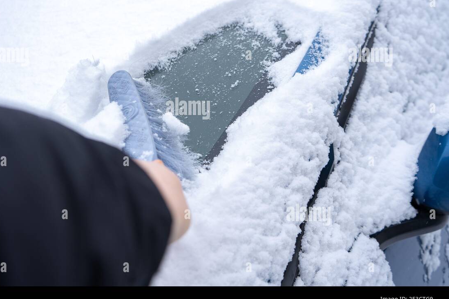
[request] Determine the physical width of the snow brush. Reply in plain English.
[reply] Measured across, the snow brush comes to 9.6 cm.
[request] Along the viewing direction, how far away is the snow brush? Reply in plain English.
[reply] Relative to the camera, the snow brush sits at a depth of 72.0 cm.
